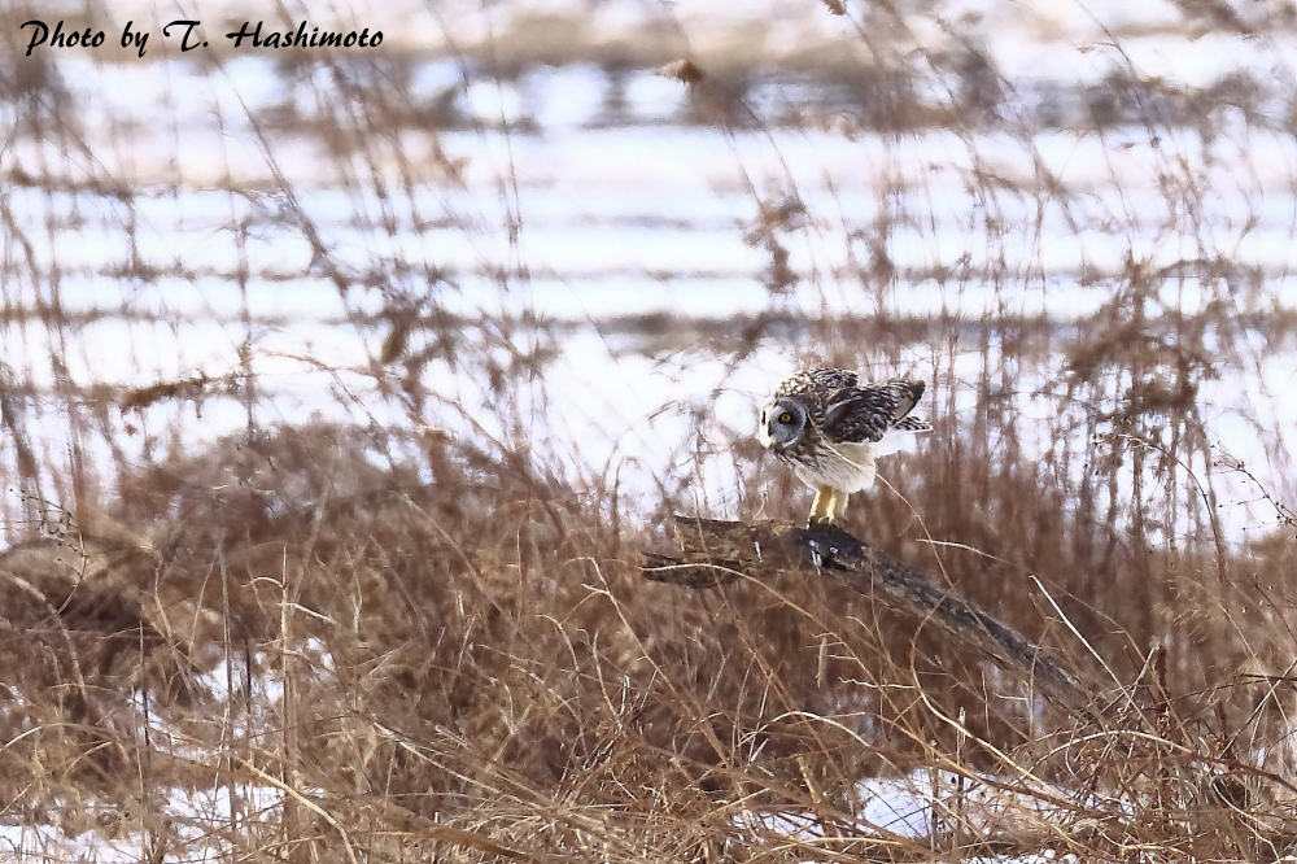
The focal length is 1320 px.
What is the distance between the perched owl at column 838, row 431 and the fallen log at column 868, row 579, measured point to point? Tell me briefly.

I get 1.0 feet.

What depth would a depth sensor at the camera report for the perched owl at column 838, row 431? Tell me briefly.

Roughly 8.9 feet.

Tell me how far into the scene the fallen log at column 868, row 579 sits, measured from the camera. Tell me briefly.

The fallen log at column 868, row 579 sits about 8.6 feet away.

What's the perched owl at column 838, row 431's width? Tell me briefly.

Maybe 1.1 feet.

